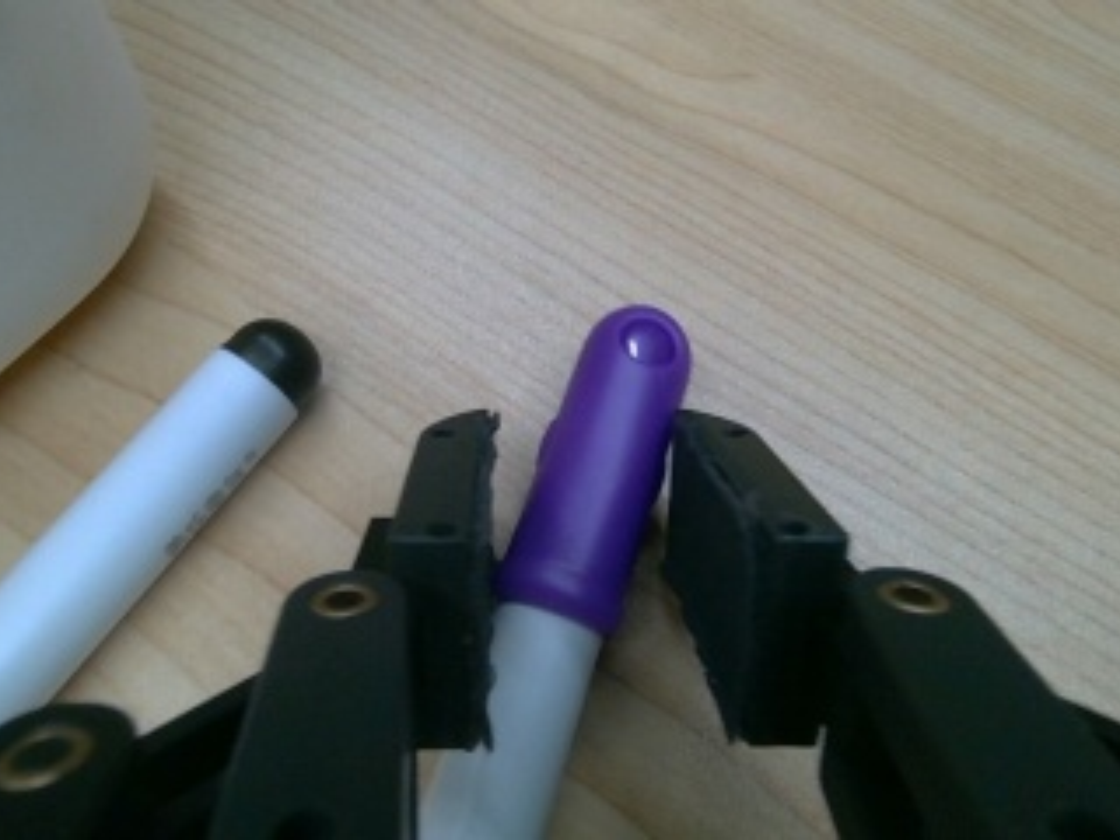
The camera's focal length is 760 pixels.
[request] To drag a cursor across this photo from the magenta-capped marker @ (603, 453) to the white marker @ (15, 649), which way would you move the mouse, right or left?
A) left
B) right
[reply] A
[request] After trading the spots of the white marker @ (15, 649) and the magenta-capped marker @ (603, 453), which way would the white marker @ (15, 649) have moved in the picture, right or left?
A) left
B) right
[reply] B
